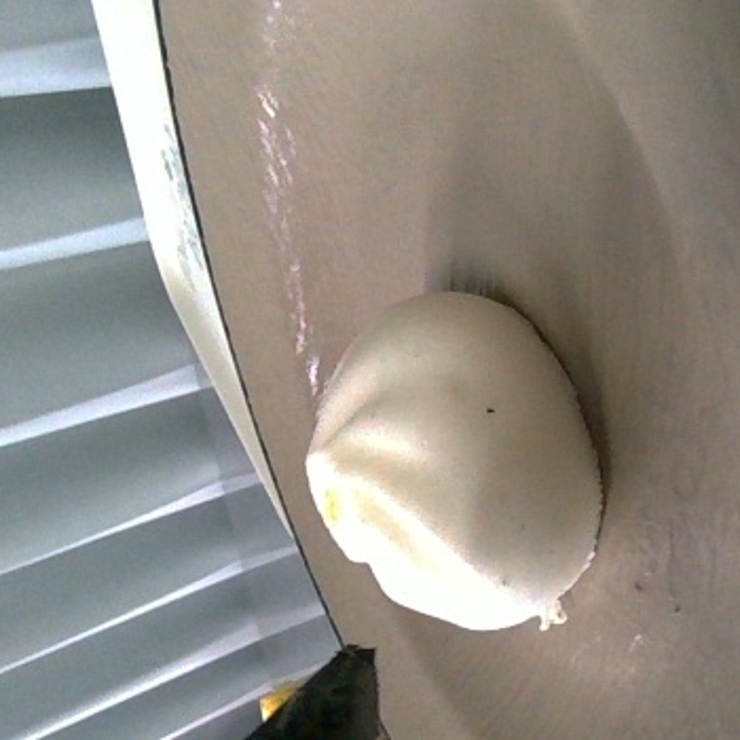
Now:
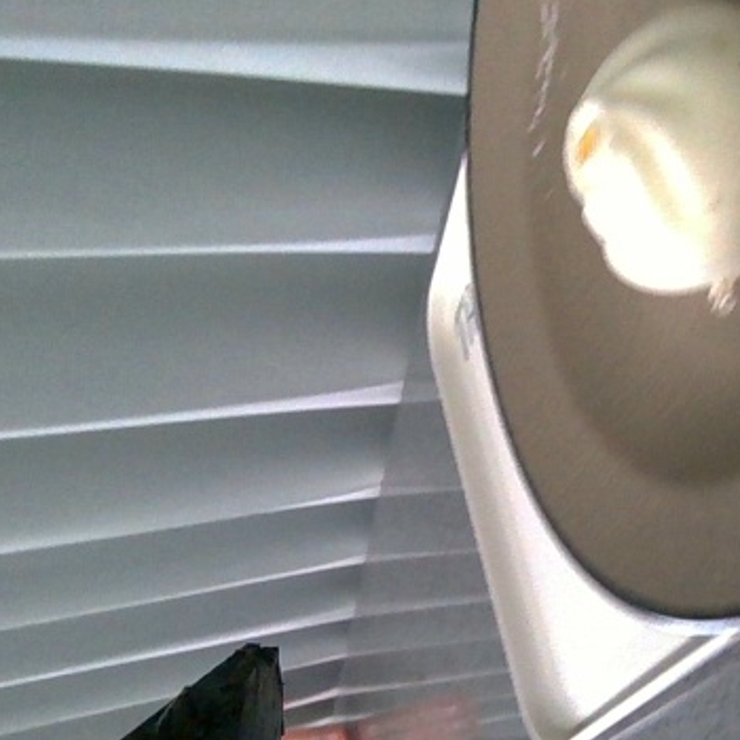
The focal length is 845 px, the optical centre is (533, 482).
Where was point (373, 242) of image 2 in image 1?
[101, 228]
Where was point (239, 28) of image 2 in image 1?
out of view
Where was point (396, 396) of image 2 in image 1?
[194, 383]
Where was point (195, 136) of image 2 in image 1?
out of view
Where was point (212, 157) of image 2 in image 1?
out of view
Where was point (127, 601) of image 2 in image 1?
[25, 658]
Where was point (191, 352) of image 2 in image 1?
out of view
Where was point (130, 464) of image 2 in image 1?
out of view
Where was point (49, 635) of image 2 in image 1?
out of view
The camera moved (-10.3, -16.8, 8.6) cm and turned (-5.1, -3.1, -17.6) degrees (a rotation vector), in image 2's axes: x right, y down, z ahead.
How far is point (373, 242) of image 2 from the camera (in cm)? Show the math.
Same point in image 1: (101, 228)
Lens distortion: small
Without the rotation = (101, 228) rotated by (5.1, 3.1, 17.6) degrees = (250, 36)
Parallax in y = 36 - 242 = -206 px
Pixels from centre = 36 - 482 = -446 px
Depth = (focal length · move down - pixels from centre · move ahead) / parallax = (845 · (-16.8) - (-446) · 8.6) / (-206) = (-14196 - (-3835.6)) / (-206) = -10360.4 / (-206) = 50.3 cm
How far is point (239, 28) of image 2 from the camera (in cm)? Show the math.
Same point in image 1: out of view, so can't triangulate
Estimated depth ≈ 36.4 cm
